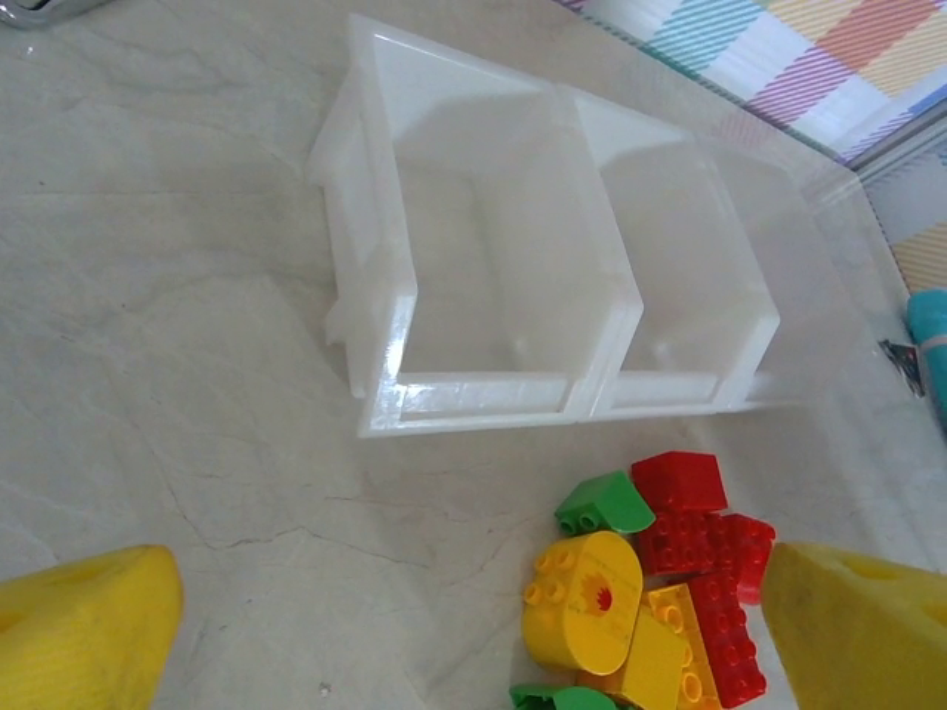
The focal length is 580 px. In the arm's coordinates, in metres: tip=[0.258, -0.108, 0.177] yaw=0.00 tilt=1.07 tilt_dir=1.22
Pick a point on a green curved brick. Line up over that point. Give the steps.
Green curved brick: pixel (607, 502)
Spot straight below the gripper: (241, 636)
Error right in the picture ≈ 0.156 m
Error up in the picture ≈ 0.063 m
Picture right, in the arm's axes = (cos(yaw), sin(yaw)) = (cos(0.00), sin(0.00)) = (1.000, 0.000)
Picture up, in the arm's axes = (-sin(yaw), cos(yaw)) = (0.000, 1.000)
Move = error right × picture right + error up × picture up = 0.156 × (1.000, 0.000) + 0.063 × (0.000, 1.000) = (0.156, 0.063) m
New position = tip + move = (0.258, -0.108) + (0.156, 0.063) = (0.414, -0.045) m
Distance to move = √(0.156² + 0.063²) = 0.168 m
Already lined up (within 0.02 m)? 0.168 ≥ 0.02, so no
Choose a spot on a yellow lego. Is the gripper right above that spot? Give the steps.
Yellow lego: pixel (583, 592)
Spot straight below the gripper: (241, 636)
Error right in the picture ≈ 0.136 m
Error up in the picture ≈ 0.020 m
Picture right, in the arm's axes = (cos(yaw), sin(yaw)) = (cos(0.00), sin(0.00)) = (1.000, 0.000)
Picture up, in the arm's axes = (-sin(yaw), cos(yaw)) = (0.000, 1.000)
Move = error right × picture right + error up × picture up = 0.136 × (1.000, 0.000) + 0.020 × (0.000, 1.000) = (0.136, 0.020) m
New position = tip + move = (0.258, -0.108) + (0.136, 0.020) = (0.394, -0.088) m
Distance to move = √(0.136² + 0.020²) = 0.137 m
Lined up (within 0.02 m)? 0.137 ≥ 0.02, so no
